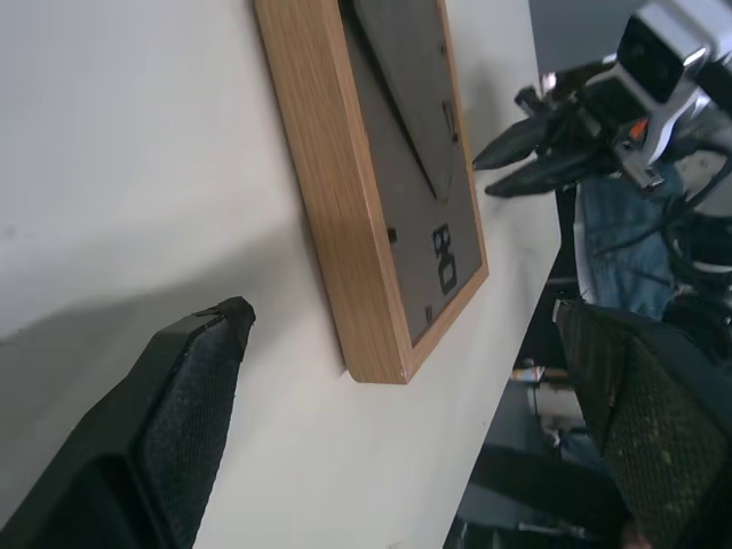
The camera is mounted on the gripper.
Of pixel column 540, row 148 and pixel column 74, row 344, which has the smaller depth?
Pixel column 74, row 344.
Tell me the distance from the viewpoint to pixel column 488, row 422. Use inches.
12.1 inches.
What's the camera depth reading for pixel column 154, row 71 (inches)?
4.1 inches.
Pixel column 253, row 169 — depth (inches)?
5.1 inches.
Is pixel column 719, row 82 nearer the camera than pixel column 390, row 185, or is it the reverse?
Pixel column 390, row 185.
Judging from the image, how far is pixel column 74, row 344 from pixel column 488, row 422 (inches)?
10.9 inches.
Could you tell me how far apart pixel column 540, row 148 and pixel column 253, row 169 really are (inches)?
8.1 inches.
